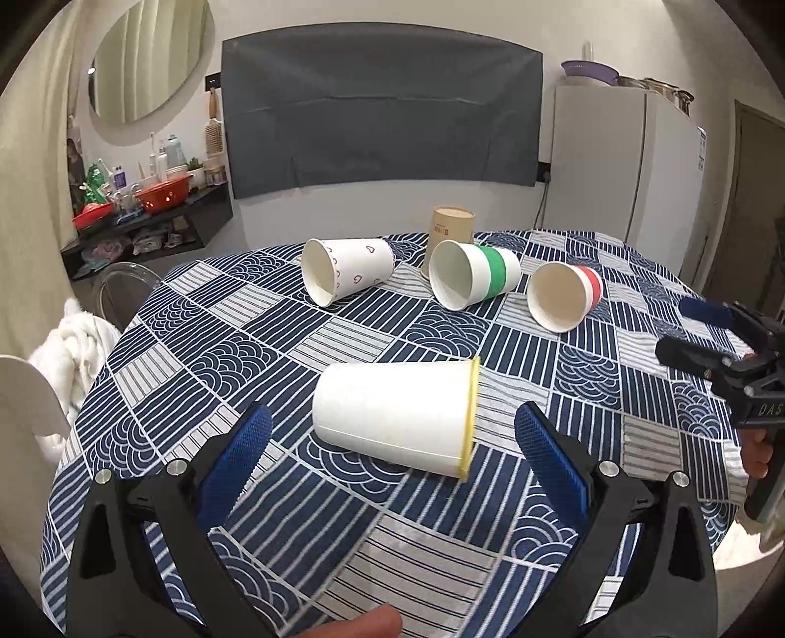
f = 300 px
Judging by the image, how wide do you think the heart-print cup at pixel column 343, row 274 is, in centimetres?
6.1cm.

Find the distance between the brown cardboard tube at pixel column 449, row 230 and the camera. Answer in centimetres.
33.3cm.

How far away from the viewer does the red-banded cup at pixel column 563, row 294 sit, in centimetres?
27.9cm.

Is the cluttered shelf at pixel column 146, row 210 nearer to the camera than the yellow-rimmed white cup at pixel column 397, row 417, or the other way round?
The yellow-rimmed white cup.

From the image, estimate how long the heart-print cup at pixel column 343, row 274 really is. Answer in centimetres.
10.6cm.

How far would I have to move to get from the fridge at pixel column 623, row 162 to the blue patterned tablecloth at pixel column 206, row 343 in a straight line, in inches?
44.2in.

